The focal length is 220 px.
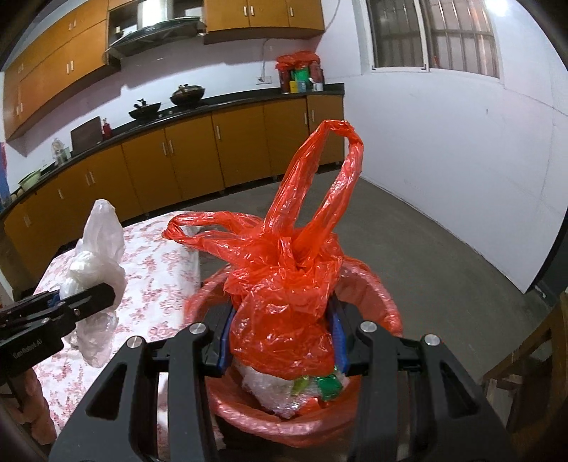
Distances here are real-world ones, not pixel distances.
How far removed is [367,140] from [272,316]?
1.873 meters

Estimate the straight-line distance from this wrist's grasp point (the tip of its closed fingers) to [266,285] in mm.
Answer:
42

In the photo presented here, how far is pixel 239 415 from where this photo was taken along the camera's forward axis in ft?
0.503

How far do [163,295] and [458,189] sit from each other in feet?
4.711

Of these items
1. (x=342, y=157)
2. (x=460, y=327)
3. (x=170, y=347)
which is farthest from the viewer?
(x=342, y=157)

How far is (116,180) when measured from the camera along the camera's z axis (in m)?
1.348

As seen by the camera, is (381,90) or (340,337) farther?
(381,90)

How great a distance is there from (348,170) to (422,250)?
1180 millimetres

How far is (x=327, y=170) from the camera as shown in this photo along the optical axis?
6.769ft

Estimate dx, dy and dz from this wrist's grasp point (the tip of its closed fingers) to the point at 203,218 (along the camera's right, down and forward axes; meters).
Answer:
(-0.051, -0.045, 0.002)

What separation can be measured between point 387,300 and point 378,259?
32.67 inches

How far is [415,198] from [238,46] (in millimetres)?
2136

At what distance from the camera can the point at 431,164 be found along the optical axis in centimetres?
111.9

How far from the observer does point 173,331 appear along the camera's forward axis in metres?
0.244

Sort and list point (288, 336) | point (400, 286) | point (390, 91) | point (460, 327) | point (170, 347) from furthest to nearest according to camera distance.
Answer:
point (390, 91), point (400, 286), point (460, 327), point (288, 336), point (170, 347)

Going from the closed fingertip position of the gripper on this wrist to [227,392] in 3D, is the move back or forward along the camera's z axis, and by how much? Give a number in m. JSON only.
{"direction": "forward", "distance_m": 0.076}

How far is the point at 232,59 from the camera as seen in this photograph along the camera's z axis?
5.335 ft

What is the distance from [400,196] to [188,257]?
5.105 ft

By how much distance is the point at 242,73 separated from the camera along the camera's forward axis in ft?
5.720

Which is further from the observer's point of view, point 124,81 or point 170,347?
point 124,81

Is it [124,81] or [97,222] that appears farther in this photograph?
[124,81]

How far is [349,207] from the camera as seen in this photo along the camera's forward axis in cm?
146.6

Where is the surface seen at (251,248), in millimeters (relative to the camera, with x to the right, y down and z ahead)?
(-16, 8, 107)

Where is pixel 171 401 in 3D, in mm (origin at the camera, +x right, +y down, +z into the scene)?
(-31, 46, 40)

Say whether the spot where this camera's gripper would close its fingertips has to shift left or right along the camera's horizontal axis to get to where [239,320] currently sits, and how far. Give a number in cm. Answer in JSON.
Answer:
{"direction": "left", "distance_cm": 2.0}

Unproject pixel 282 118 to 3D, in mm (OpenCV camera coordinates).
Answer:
(-7, -922, 1622)

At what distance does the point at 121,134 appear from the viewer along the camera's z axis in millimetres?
1208
